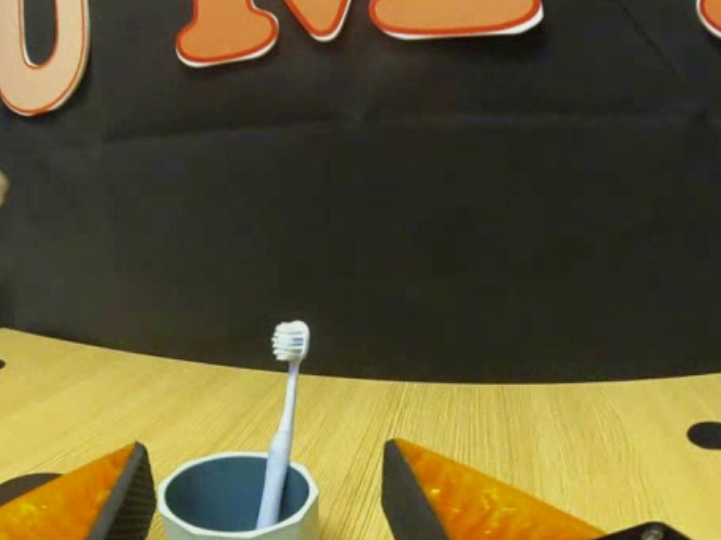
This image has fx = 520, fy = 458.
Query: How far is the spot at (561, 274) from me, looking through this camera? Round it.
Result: 44 cm
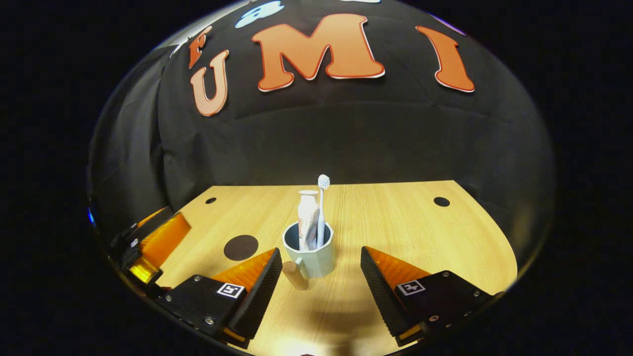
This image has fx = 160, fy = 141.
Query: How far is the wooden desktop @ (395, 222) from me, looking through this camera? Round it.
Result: 32 cm
